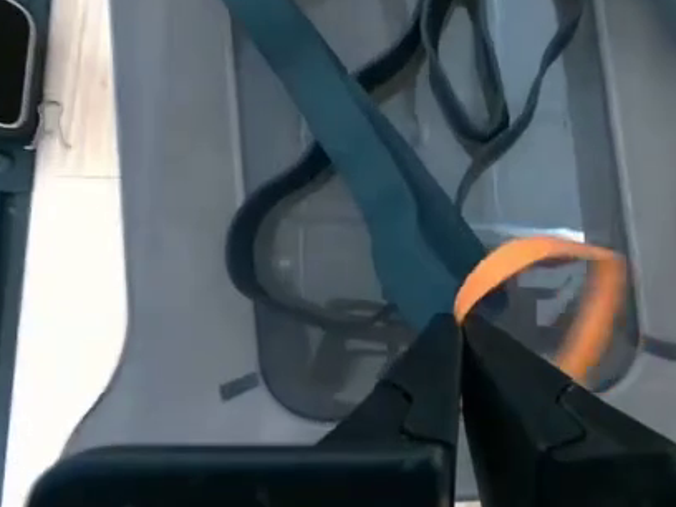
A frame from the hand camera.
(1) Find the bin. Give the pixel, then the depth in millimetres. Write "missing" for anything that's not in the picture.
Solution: x=154, y=191, 193mm
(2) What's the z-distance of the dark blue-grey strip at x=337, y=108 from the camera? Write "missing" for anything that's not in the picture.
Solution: 148mm
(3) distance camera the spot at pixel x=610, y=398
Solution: 154mm
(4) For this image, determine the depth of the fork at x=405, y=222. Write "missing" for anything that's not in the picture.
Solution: missing
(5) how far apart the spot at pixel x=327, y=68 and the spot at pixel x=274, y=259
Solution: 63mm
